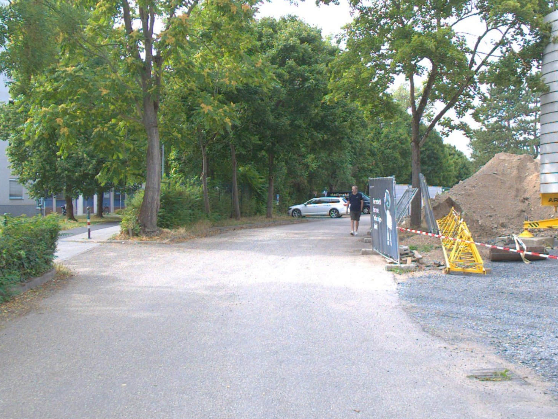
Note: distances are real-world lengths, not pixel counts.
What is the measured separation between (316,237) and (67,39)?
13611 mm

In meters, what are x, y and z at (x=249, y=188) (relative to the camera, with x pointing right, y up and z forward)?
(-1.97, 1.36, 41.08)

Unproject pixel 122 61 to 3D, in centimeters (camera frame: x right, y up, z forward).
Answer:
(-561, 507, 2210)

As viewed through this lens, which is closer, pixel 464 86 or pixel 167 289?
pixel 167 289

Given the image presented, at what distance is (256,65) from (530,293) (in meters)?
13.0

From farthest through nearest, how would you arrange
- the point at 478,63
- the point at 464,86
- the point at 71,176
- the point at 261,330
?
the point at 71,176 > the point at 478,63 > the point at 464,86 > the point at 261,330

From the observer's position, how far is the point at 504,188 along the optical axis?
31303mm

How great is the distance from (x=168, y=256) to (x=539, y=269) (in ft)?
29.3

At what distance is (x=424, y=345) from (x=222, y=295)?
401 centimetres

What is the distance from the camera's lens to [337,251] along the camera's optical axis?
17420mm

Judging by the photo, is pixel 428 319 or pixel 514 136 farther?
pixel 514 136

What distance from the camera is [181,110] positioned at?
23349 mm

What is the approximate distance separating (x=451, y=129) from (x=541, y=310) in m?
16.9

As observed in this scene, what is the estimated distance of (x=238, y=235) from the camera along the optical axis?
2258 centimetres

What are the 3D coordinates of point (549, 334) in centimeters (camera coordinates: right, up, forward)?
(330, -144, 740)

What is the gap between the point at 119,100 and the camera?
19.5m

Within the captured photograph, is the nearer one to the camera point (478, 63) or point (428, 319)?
point (428, 319)

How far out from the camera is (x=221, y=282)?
36.7 ft

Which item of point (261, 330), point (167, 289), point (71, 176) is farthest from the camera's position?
point (71, 176)

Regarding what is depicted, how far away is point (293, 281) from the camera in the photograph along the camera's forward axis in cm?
1138

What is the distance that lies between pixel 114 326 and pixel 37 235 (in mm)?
4134

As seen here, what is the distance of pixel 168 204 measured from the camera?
23.2 metres

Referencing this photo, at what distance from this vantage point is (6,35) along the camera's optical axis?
9656 mm
